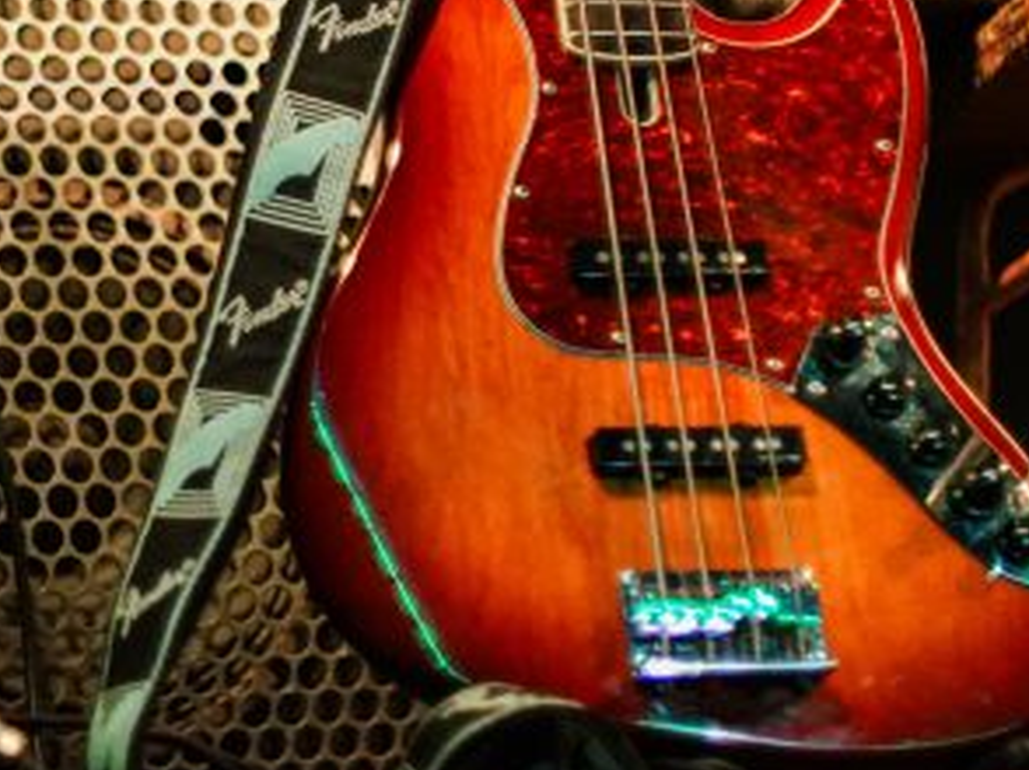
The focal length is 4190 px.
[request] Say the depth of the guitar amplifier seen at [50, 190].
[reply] 2.00 m
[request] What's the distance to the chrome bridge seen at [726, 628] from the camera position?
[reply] 1.75 m
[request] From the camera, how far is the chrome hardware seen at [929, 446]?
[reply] 1.81 m
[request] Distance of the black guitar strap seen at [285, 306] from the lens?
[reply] 1.81 m
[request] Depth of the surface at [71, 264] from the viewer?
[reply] 2.00 m
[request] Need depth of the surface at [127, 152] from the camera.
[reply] 2.02 m
